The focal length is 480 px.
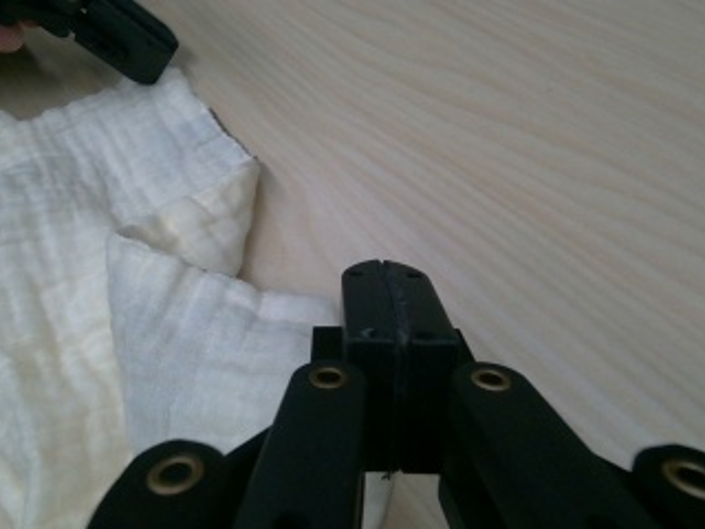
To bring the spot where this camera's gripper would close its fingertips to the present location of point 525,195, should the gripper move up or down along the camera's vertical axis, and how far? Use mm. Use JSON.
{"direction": "up", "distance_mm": 35}

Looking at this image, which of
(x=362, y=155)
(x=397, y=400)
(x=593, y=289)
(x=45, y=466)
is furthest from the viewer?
(x=362, y=155)

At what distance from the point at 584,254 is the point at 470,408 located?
0.139 m

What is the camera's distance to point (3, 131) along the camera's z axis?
0.241 m

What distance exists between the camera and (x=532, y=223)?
0.191m

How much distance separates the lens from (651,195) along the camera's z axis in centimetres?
19.4

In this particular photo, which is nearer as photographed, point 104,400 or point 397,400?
point 397,400

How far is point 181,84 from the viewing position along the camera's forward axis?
24.9 cm

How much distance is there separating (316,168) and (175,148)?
0.233 ft

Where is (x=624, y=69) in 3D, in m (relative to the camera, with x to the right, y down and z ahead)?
(0.130, -0.094, 0.234)

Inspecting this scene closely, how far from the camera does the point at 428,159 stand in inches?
8.33

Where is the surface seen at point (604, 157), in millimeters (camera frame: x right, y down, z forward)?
(106, -45, 206)

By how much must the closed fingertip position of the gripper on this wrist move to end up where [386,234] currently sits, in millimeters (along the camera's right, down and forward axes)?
(10, -18, 80)

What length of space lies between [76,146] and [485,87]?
0.203 meters

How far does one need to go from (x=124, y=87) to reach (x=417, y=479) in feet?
0.792

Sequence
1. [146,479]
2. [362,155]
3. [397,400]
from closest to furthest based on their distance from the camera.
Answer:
[146,479] < [397,400] < [362,155]

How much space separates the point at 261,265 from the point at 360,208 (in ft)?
0.156

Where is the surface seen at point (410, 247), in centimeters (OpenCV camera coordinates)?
(2.3, -0.6, 18.9)

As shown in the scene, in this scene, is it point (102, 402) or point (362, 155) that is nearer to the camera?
point (102, 402)

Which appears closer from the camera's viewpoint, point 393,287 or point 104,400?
point 393,287

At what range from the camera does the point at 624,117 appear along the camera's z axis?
21.7cm

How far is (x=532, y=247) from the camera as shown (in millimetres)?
185

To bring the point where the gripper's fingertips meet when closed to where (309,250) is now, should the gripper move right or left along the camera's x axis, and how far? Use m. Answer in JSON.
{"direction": "left", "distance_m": 0.021}

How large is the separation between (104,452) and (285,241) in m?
0.098

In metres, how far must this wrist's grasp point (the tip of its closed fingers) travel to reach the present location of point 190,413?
0.069

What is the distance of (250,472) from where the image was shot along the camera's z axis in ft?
0.202

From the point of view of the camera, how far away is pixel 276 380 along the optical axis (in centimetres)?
14.3
